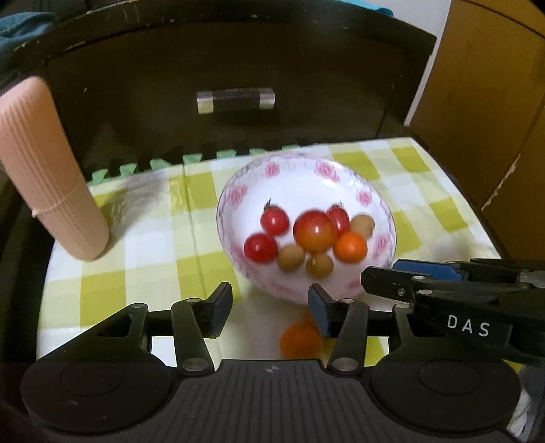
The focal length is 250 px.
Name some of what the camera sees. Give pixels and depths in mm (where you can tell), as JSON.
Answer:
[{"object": "orange fruit", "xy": [349, 246], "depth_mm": 225}, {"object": "pink ribbed cylinder", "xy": [44, 170]}, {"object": "large red-orange tomato", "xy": [313, 231], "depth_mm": 224}, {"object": "yellow-checked cloth", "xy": [143, 238], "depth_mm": 244}, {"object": "metal handle", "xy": [235, 100], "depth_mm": 257}]

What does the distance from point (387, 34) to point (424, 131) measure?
0.695 meters

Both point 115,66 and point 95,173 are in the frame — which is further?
point 95,173

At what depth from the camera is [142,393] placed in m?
0.046

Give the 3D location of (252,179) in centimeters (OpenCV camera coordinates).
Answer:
(-2.1, -5.6, 27.3)

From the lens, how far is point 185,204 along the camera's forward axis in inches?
10.80

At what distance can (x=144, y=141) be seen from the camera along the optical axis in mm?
282

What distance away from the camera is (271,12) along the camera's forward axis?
0.191 metres

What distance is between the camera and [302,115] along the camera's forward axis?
310 mm

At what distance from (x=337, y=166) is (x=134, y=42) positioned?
27.2 cm

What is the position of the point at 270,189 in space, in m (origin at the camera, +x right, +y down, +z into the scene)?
(-0.001, -0.046, 0.283)

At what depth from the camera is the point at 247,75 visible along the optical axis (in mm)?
251

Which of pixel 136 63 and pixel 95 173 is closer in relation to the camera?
pixel 136 63

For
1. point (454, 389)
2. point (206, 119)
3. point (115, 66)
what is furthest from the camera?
point (206, 119)

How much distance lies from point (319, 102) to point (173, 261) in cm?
26.1

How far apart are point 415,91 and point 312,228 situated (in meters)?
0.287

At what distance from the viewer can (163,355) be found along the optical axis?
18.2cm

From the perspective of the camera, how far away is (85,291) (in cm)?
20.0
